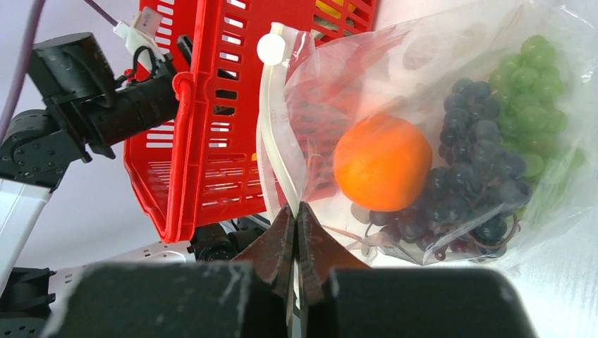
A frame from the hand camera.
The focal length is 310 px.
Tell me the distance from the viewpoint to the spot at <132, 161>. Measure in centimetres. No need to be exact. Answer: Approx. 49 cm
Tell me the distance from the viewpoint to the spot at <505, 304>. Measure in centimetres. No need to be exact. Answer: Approx. 3 cm
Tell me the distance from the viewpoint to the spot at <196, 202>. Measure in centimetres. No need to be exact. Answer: Approx. 29 cm
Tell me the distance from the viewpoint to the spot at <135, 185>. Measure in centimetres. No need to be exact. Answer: Approx. 41 cm
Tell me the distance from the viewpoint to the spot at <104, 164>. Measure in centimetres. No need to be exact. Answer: Approx. 71 cm
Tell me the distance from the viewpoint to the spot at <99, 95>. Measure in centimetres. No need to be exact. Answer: Approx. 34 cm
